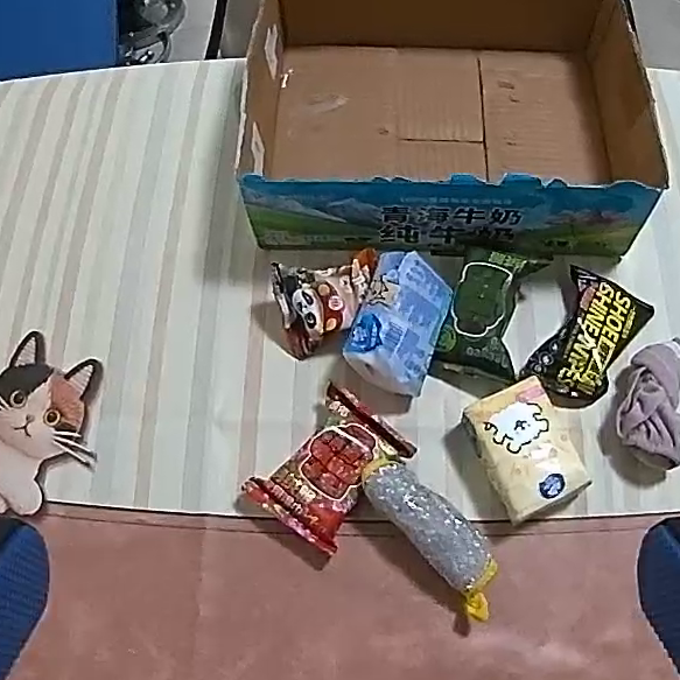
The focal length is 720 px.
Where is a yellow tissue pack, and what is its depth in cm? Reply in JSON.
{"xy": [526, 449], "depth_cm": 49.0}
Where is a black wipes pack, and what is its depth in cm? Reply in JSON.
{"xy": [593, 336], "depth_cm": 54.3}
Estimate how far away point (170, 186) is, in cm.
64.9
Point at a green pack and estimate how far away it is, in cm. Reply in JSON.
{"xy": [482, 307], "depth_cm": 54.0}
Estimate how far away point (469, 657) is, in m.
0.470
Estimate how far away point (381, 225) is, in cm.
56.3
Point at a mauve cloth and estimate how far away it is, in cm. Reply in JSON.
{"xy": [652, 412], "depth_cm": 49.8}
